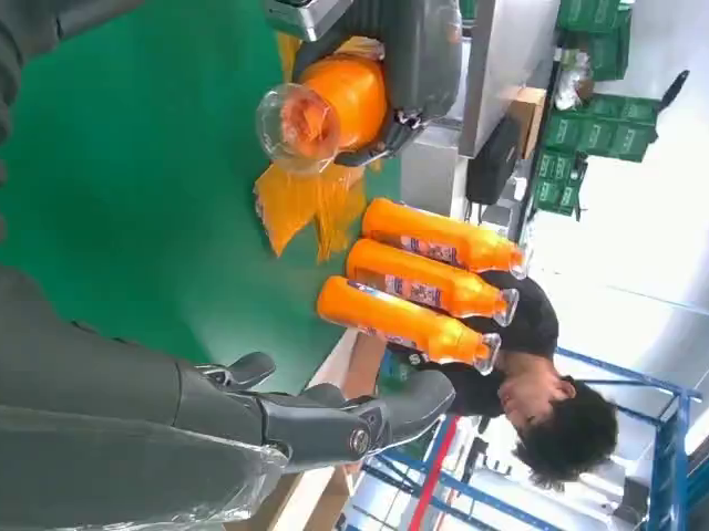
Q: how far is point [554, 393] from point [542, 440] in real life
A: I'd say 11.7 cm.
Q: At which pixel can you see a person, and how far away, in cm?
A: [538, 387], 115.1 cm
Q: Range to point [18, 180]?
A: It's about 28.9 cm away.
